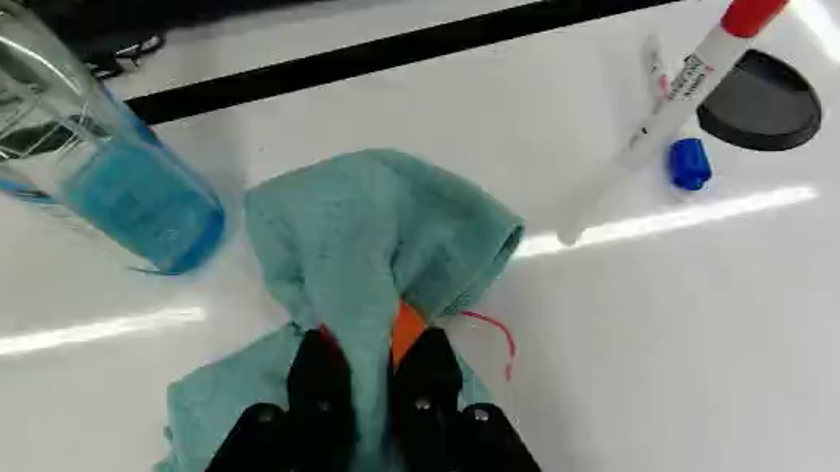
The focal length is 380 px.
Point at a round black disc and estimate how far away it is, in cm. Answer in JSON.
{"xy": [762, 106], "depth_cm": 23.5}
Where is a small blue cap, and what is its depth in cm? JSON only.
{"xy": [689, 164], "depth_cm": 21.2}
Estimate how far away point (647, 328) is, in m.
0.196
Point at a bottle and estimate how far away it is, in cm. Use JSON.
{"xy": [143, 194], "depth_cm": 17.8}
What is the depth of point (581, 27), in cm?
28.1
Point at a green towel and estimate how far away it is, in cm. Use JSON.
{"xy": [381, 217], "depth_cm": 14.2}
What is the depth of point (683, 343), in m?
0.191
